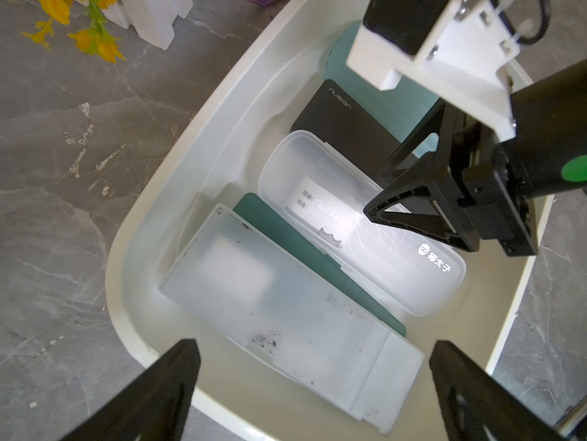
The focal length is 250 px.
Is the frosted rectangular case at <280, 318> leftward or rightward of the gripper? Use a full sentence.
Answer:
Relative to my fingers, the frosted rectangular case at <280, 318> is on my left.
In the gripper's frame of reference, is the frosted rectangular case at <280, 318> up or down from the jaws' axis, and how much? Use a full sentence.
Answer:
The TCP, moving up or down in the gripper's frame to center on the frosted rectangular case at <280, 318>, needs to go 0.062 meters down.
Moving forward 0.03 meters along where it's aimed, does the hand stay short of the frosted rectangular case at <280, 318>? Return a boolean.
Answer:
True
